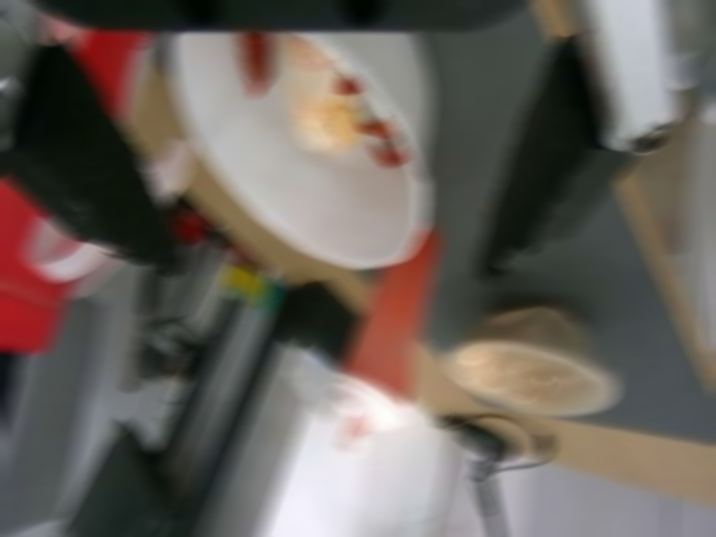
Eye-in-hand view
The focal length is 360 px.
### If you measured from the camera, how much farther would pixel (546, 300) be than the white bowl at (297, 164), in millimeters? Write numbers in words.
Seventy-four millimetres.

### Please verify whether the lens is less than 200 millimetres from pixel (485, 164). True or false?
False.

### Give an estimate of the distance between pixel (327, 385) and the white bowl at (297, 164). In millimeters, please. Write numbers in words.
Four hundred thirty-six millimetres.

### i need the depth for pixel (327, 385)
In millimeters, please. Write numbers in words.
Seven hundred fifty-one millimetres.

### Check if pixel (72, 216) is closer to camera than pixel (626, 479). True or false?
True.

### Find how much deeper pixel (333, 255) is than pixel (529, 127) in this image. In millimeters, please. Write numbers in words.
Three hundred nine millimetres.

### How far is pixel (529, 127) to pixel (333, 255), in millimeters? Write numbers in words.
Three hundred eighteen millimetres.

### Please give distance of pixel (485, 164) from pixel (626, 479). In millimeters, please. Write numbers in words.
Seven hundred thirty-three millimetres.

